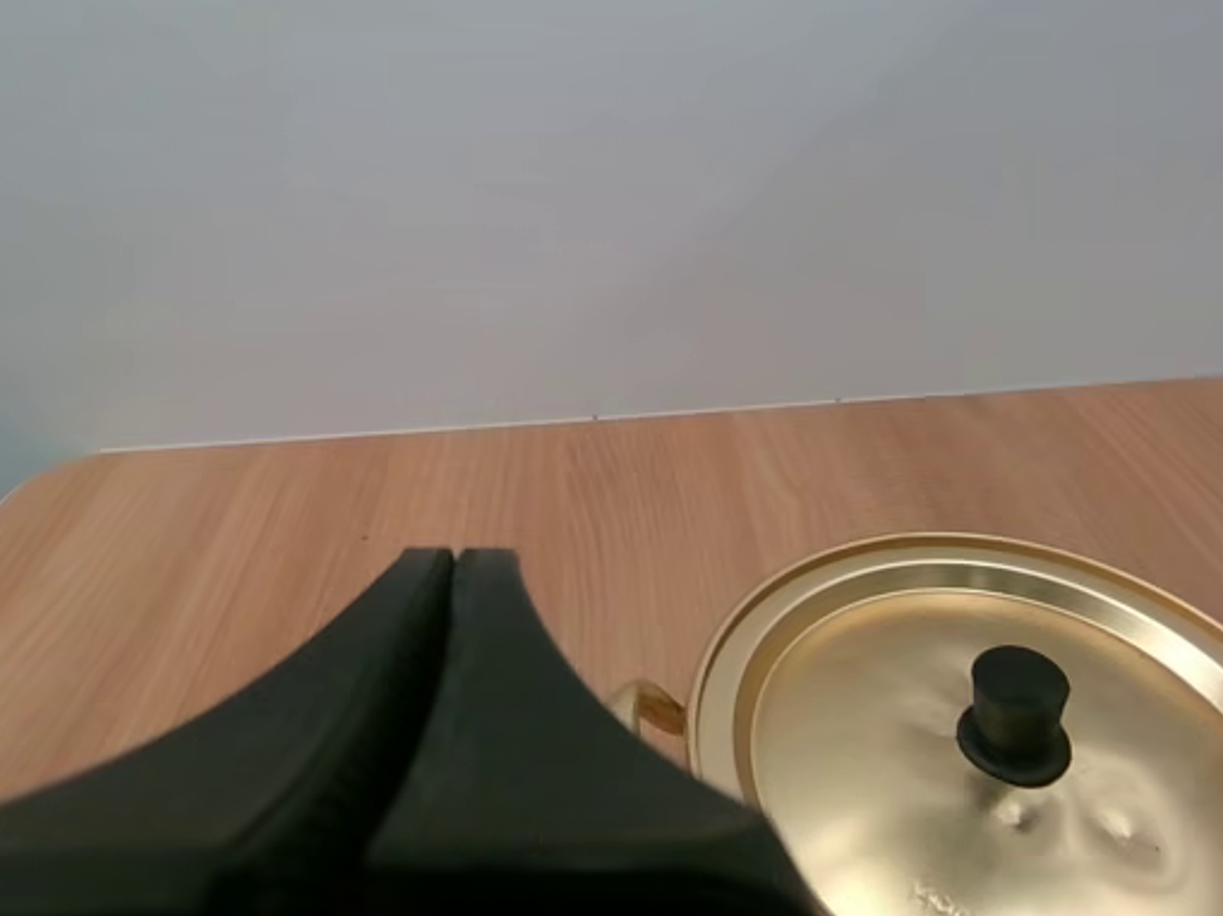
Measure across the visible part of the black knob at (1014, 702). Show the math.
True size ≈ 3.4 cm
Edge pixels: (1014, 646), (1014, 782)
Size in the image = 782 − 646 = 136 px
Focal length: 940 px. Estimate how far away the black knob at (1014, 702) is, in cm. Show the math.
Distance from the camera = focal length × true size ÷ size in the image = 940 × 3.4 ÷ 136 = 23.5 cm
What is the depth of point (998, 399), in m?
0.52
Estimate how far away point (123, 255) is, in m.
0.49
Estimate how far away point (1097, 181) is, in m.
0.46
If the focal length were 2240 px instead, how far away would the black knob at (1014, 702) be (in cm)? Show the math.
Distance from the camera = focal length × true size ÷ size in the image = 2240 × 3.4 ÷ 136 = 56.0 cm
